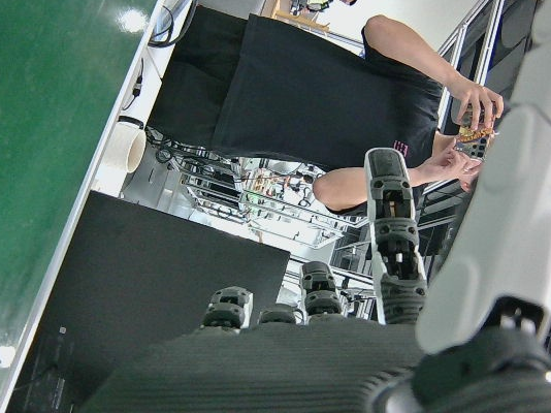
<question>Give me the depth of the surface at (192, 94).</question>
<answer>The camera is 126cm from the surface at (192, 94).</answer>
<question>Find the real distance, not the image one, between the surface at (192, 94) and the surface at (402, 131).</question>
<answer>That's roughly 57cm.</answer>
<question>Would you say the surface at (22, 244) sits under 41cm away from the camera?</question>
<answer>yep</answer>
<question>distance from camera to the surface at (538, 96)?</question>
<answer>Its depth is about 8cm.</answer>
<question>What's the camera depth reading for the surface at (402, 131)?</question>
<answer>Maybe 128cm.</answer>
<question>The surface at (543, 87) and the surface at (166, 104): how much farther off is the second one?</question>
<answer>Around 118cm deeper.</answer>
